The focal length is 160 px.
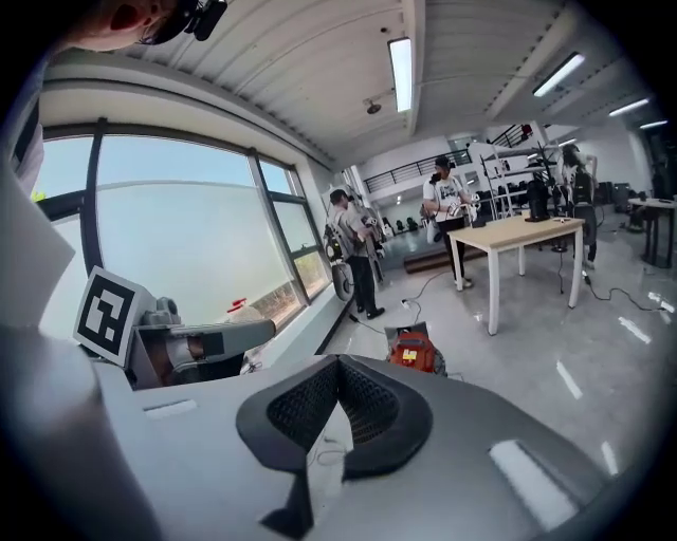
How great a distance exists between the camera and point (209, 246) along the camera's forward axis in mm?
1078

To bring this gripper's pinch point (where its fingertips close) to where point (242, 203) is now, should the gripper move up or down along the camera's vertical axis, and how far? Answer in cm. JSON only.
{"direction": "up", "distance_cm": 80.6}

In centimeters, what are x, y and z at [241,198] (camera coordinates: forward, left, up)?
(143.2, 100.8, 81.3)

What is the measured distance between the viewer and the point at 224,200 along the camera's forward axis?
1.25 m

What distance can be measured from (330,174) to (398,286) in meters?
2.70

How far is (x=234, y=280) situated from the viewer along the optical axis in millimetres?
1236

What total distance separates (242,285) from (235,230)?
1.722 feet

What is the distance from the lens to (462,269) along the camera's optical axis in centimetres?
171.9

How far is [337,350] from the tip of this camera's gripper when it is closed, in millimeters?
1576

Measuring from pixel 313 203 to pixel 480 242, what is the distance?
2.31 m

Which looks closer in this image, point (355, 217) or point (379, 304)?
point (355, 217)

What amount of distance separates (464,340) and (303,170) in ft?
9.98

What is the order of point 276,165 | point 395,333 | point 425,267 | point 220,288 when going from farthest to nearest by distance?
1. point 425,267
2. point 276,165
3. point 220,288
4. point 395,333

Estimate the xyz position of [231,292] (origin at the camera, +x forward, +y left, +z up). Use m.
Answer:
(1.187, 0.891, -0.139)

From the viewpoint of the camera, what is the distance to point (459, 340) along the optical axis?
3.391 ft

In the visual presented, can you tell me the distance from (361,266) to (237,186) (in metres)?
1.59

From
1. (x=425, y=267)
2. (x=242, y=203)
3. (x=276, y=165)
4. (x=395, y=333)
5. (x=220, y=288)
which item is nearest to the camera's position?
(x=395, y=333)

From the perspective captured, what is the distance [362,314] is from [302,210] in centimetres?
181.8

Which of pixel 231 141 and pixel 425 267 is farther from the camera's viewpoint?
pixel 425 267

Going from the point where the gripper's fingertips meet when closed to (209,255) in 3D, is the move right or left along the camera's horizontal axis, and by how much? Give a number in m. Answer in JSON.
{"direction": "left", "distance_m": 1.012}

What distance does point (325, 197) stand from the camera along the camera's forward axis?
7.689ft

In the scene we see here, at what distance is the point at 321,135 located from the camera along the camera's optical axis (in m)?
2.13

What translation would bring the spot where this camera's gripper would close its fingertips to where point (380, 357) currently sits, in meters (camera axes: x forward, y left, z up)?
(1.118, -0.360, -0.634)

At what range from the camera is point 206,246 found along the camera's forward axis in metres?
1.05

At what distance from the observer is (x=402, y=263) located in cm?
341.3

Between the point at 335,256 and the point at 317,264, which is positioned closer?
the point at 335,256

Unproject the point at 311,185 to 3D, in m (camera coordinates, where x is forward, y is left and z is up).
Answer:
(2.366, 0.427, 1.460)
